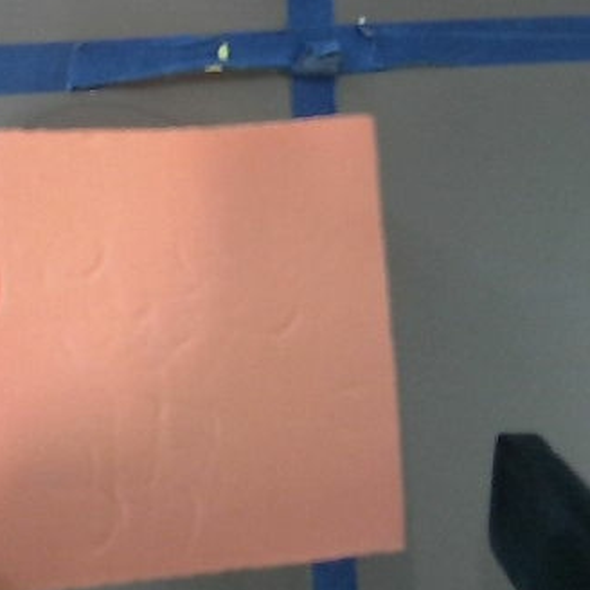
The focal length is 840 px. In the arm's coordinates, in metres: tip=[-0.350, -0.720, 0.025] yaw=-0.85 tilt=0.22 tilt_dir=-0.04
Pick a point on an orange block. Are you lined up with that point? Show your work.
Orange block: at (180, 394)
Going straight down, the gripper lands at: (237, 460)
Offset right in the picture ~ -0.015 m
Offset up in the picture ~ 0.020 m
Picture right, in the arm's axes = (cos(yaw), sin(yaw)) = (cos(-0.85), sin(-0.85)) = (0.660, -0.751)
Picture up, in the arm's axes = (-sin(yaw), cos(yaw)) = (0.751, 0.660)
Move = offset right * picture right + offset up * picture up = -0.015 * (0.660, -0.751) + 0.020 * (0.751, 0.660) = (0.005, 0.024) m
New position = tip + move = (-0.350, -0.720) + (0.005, 0.024) = (-0.345, -0.696) m
Distance to move = sqrt(0.005**2 + 0.024**2) = 0.025 m
Lined up (within 0.02 m)? 0.025 >= 0.02, so no
